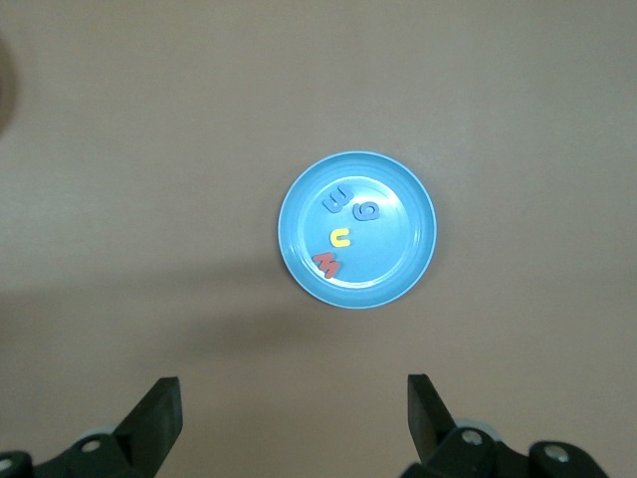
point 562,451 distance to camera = 3.7 inches
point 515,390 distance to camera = 20.2 inches
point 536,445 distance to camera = 3.9 inches
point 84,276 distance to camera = 20.6 inches
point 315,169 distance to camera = 18.9 inches
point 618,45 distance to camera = 18.7 inches
